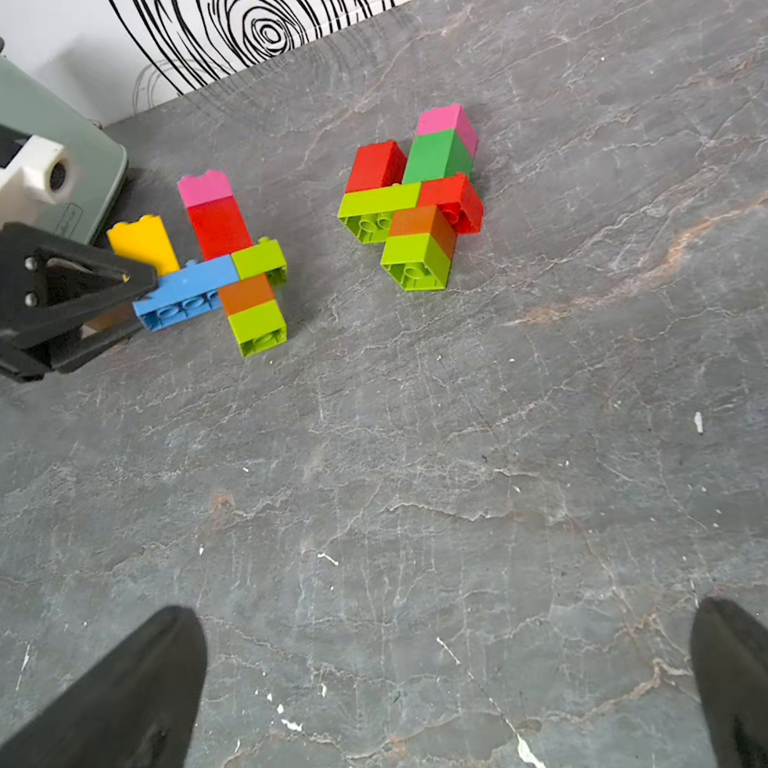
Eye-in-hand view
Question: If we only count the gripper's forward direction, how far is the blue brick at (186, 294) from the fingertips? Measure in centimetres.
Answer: Around 24.5 centimetres.

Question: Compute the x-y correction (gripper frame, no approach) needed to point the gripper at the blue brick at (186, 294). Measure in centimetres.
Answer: Left 16.9 centimetres / down 4.3 centimetres.

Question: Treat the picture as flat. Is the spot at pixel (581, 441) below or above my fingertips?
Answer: Above.

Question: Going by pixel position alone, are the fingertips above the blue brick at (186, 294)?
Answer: No.

